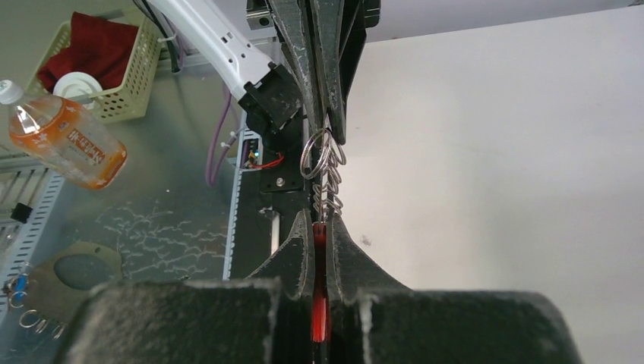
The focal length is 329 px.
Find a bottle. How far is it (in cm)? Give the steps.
Location: (64, 145)
Endpoints: (39, 160), (75, 102)
Span in pixels = sqrt((75 - 39)**2 + (160 - 102)**2) = 68 px
True span ~ 10.0 cm
Distance from the camera = focal length * true span / span in pixels = 329 * 10.0 / 68 = 48.4 cm
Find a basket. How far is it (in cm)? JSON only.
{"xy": [106, 61], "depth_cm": 70.3}
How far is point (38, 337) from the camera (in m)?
0.455
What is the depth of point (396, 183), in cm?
51.4
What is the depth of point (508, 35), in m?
0.649
